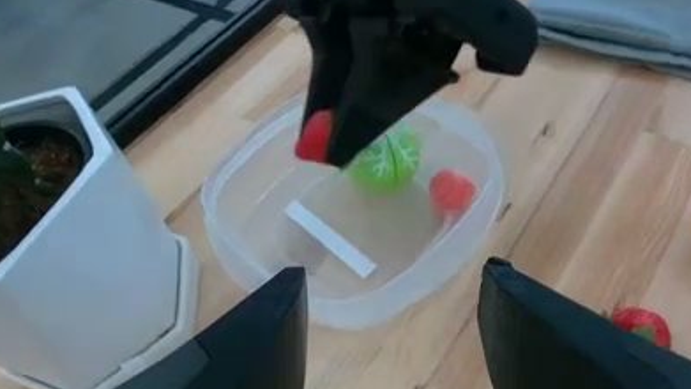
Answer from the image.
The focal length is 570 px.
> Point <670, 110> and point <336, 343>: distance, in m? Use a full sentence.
Measured in 3D, the distance from point <670, 110> to point <336, 343> is 0.286m.
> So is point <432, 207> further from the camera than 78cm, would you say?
no
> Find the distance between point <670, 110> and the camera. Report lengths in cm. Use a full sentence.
The distance between the lens and point <670, 110> is 40.7cm.
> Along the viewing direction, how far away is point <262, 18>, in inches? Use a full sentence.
The estimated depth of point <262, 18> from the camera is 22.5in.
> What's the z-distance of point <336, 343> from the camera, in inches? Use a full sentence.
From where the picture was taken, point <336, 343> is about 13.4in away.
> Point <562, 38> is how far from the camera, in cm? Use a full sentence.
The distance from the camera to point <562, 38> is 46.1cm.
